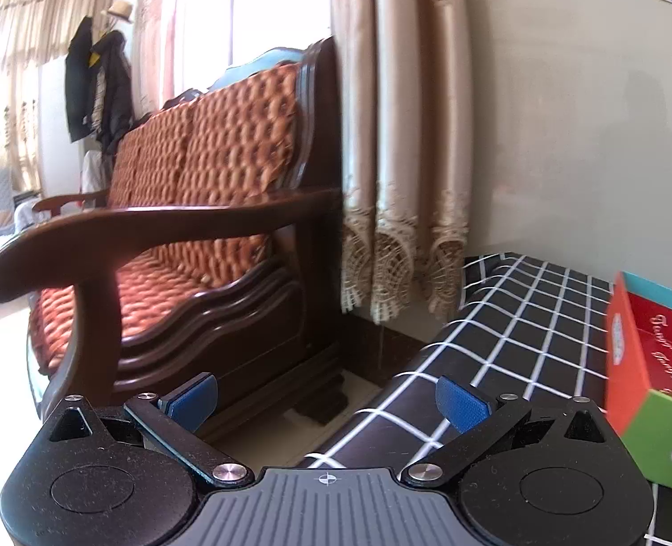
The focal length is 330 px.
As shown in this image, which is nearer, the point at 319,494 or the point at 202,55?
the point at 319,494

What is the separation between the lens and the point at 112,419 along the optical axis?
0.240 feet

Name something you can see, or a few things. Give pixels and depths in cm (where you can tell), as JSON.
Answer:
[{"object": "curtain", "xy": [400, 166], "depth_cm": 47.1}, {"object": "sofa", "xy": [185, 237], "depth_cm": 38.4}, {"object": "box", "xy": [640, 367]}]

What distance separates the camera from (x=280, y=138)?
0.597 metres

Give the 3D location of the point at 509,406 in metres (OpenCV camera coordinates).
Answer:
(0.051, 0.038, 0.083)

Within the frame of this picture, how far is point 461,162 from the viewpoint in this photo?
1.596ft

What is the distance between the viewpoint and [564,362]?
223 millimetres

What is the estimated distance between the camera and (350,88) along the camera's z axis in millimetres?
463

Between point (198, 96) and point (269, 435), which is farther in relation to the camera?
point (198, 96)

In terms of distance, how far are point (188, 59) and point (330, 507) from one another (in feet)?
5.705

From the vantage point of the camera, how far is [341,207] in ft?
1.981

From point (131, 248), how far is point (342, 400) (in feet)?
1.955

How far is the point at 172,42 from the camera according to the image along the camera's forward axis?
4.109 feet

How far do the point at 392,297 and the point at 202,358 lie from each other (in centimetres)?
32.0

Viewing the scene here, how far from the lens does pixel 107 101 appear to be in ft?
4.393

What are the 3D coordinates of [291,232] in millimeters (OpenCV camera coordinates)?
(-79, -73, 587)

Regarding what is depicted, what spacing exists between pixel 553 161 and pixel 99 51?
2164mm

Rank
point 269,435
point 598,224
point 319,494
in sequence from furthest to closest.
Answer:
1. point 269,435
2. point 598,224
3. point 319,494
